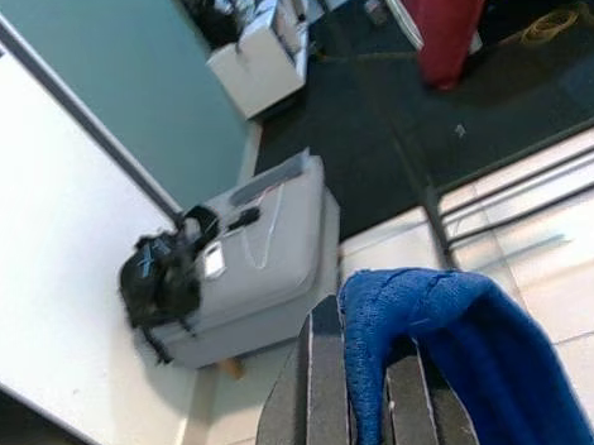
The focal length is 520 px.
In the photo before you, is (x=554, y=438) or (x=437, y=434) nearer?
(x=437, y=434)

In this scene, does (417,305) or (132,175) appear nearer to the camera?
(417,305)

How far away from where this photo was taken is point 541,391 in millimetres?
99

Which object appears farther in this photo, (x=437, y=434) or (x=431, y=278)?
(x=431, y=278)

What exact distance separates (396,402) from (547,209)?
4.302 ft

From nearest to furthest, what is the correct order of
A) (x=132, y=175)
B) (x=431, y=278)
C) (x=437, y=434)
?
(x=437, y=434)
(x=431, y=278)
(x=132, y=175)

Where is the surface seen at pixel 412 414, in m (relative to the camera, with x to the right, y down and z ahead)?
(0.016, 0.026, 0.068)

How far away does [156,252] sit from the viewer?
3.879ft

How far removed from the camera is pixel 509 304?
0.096 m

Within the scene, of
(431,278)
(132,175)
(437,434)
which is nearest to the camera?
(437,434)

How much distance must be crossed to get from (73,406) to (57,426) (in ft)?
0.175

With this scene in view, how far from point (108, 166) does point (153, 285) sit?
444 mm

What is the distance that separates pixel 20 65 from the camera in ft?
4.251

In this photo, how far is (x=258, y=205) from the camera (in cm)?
130.2

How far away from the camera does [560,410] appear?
10.0 cm

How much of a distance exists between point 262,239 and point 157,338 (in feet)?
1.089

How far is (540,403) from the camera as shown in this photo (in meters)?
0.100

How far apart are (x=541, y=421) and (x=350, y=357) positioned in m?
0.053

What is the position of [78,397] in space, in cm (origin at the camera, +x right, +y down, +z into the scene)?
(-43.3, 34.8, 101.9)

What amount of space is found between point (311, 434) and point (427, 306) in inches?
1.18

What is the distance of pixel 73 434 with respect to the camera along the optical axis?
3.189 feet

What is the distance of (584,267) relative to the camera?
3.509 feet

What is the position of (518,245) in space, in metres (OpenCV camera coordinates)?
(0.523, 0.055, 1.200)
